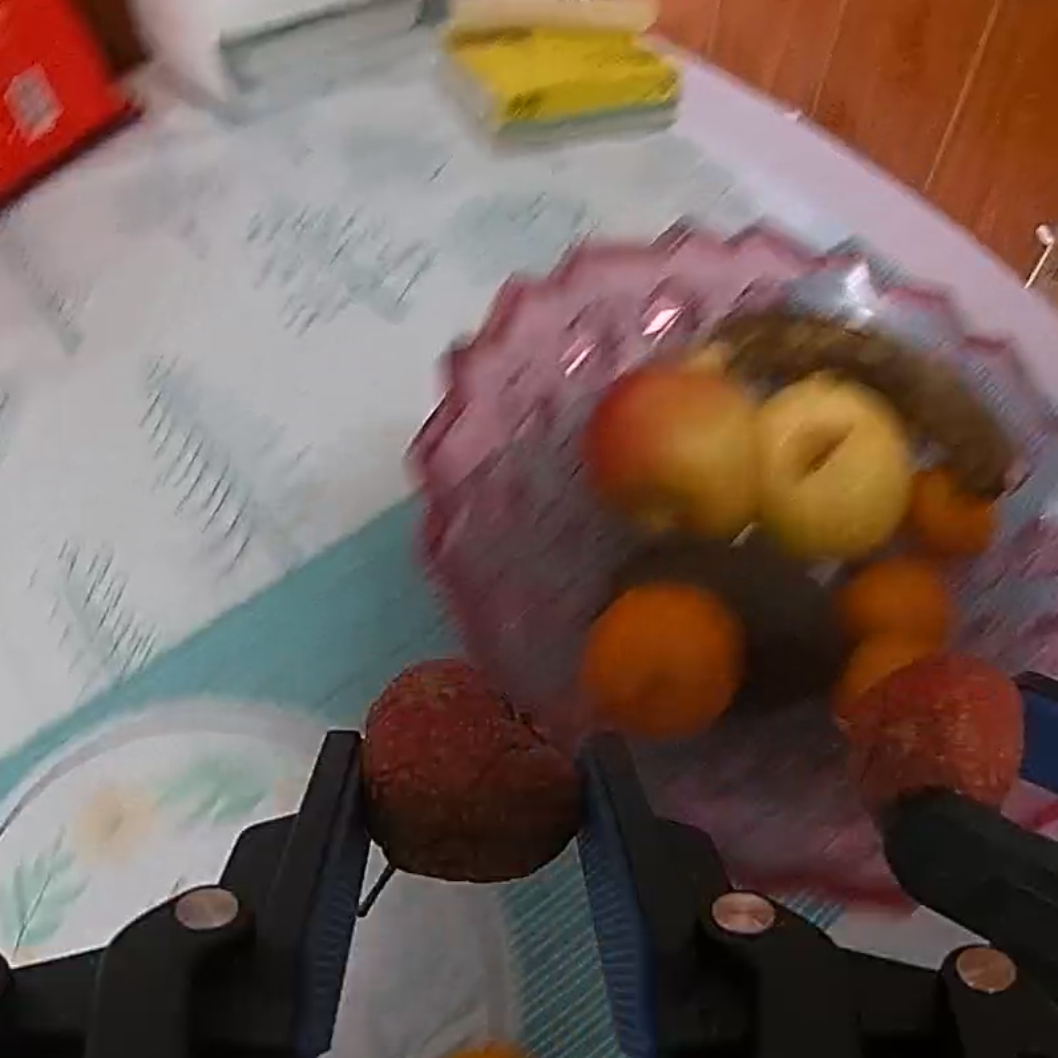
Taking horizontal pixel position as a number rising toward the right, does the small orange at (667, 643) score higher than the dark red wrinkled fruit at (468, 792)?
Answer:
yes
If the camera were focused on the dark red wrinkled fruit at (468, 792), would switching to the small orange at (667, 643) mean focusing nearer?
Answer:
no
If the robot grabbed the dark red wrinkled fruit at (468, 792) when it meant to grab the small orange at (667, 643), did it err to the left or right?
Answer:
left
